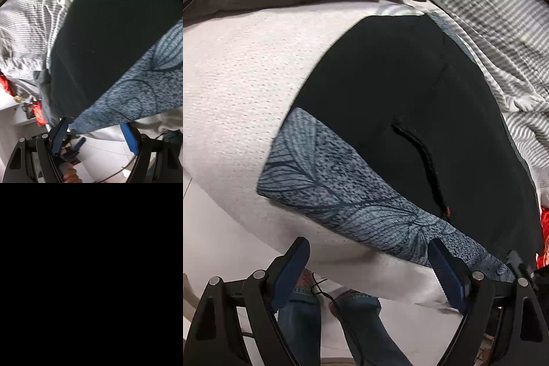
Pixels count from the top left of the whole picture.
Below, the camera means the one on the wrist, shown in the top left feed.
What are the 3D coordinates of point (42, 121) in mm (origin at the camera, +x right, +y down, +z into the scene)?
(-865, 516, 1280)

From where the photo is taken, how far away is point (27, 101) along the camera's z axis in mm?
1137

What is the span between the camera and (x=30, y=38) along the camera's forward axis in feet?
1.026

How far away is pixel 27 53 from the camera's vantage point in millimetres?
396

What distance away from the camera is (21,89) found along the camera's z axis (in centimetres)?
82.6

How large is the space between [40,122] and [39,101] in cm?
44.0

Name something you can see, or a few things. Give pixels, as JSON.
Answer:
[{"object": "pants", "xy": [103, 42]}, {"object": "cloth", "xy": [159, 84]}]

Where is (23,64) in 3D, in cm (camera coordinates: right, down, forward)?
(-50.4, -20.7, 47.0)

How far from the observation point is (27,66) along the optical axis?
1.631 ft

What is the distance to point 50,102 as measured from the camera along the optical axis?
38.9 cm

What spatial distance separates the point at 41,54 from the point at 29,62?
0.461 feet

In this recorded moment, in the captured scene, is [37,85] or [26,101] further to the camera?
[26,101]

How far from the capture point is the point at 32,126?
2802 mm

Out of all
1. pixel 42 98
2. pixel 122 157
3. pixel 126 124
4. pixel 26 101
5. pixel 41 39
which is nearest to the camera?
pixel 126 124

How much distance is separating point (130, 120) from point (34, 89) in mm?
1061

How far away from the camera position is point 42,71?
38.4cm

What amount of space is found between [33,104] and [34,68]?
3.499 ft

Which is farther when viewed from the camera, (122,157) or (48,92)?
(122,157)
